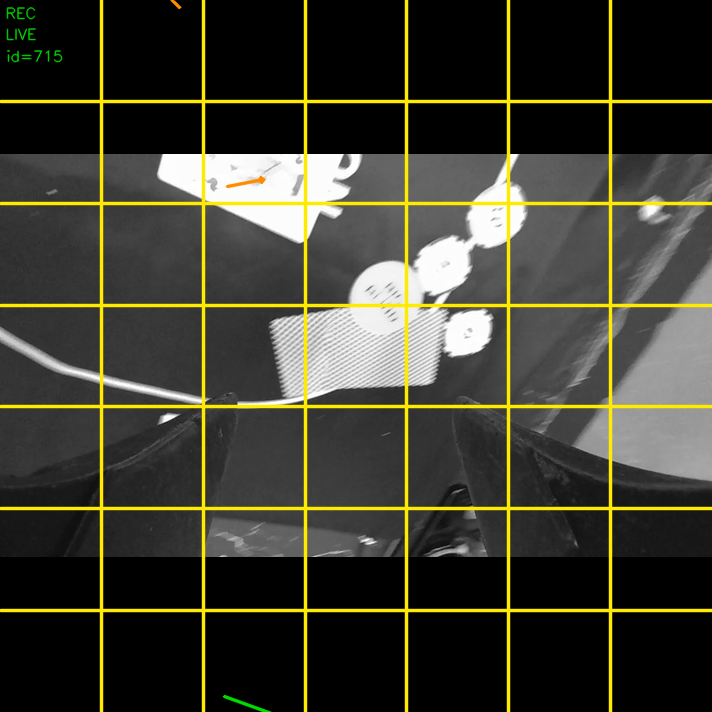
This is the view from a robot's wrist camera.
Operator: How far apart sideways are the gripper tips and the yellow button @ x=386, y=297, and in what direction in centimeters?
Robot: 2.8 centimetres to the right.
